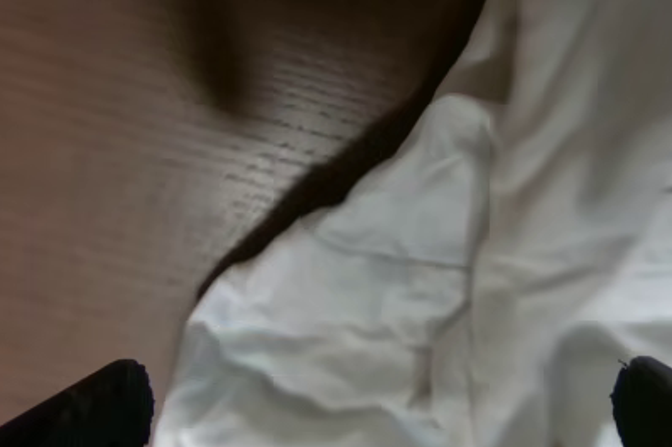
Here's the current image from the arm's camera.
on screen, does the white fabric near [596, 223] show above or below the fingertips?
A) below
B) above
B)

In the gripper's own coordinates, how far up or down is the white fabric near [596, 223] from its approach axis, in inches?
0.6 in up.

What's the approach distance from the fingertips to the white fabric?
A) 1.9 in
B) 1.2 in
B)

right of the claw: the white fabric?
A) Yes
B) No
A)

